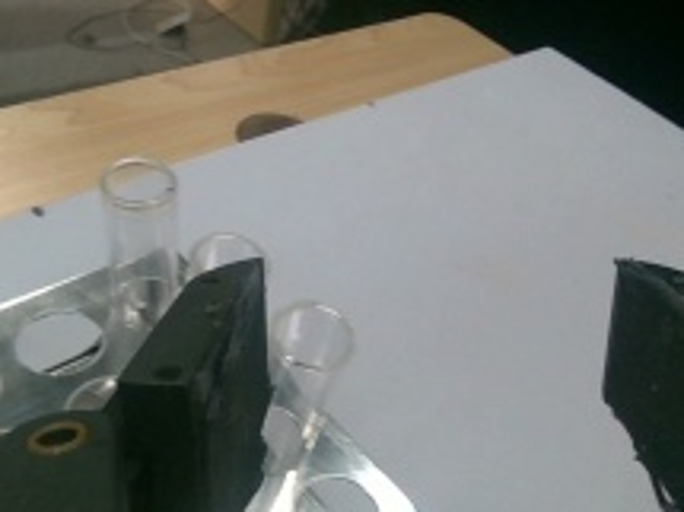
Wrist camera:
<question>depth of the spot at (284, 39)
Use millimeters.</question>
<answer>1664 millimeters</answer>
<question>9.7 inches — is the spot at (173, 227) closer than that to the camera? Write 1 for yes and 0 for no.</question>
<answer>1</answer>
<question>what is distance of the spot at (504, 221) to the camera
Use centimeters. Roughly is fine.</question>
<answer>35 centimeters</answer>
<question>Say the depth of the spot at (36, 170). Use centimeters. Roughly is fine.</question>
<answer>34 centimeters</answer>
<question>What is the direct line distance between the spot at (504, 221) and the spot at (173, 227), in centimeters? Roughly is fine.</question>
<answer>24 centimeters</answer>
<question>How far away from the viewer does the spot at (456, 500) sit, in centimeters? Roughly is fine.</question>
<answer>23 centimeters</answer>
